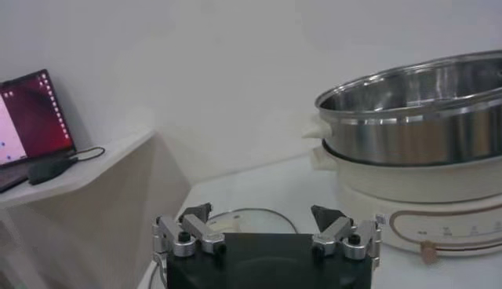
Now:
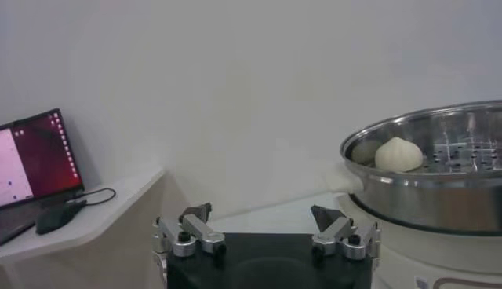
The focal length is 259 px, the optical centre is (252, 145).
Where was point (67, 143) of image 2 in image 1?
[56, 104]
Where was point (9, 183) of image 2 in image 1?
[3, 144]
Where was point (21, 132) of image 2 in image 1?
[10, 93]
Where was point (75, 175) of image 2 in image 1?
[66, 136]
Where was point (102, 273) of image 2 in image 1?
[97, 232]
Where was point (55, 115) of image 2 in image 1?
[43, 76]
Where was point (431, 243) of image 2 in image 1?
[388, 178]
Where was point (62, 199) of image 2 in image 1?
[54, 157]
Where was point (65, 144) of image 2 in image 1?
[55, 106]
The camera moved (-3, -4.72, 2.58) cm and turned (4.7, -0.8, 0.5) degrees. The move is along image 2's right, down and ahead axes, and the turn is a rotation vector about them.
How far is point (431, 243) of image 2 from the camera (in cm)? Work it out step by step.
Same point in image 1: (388, 178)
Lens distortion: small
Corrected for the turn = (388, 178) rotated by (-4.7, 0.8, -0.5) degrees = (395, 199)
Shift in y = 199 − 243 = -44 px
Pixels from centre = 199 − 145 = 54 px
Depth = (focal length × move down − pixels from centre × move ahead) ÷ shift = (259 × (-4.72) − 54 × 2.58) ÷ (-44) = (-1222.48 − 139.32) ÷ (-44) = -1361.8 ÷ (-44) = 30.9 cm
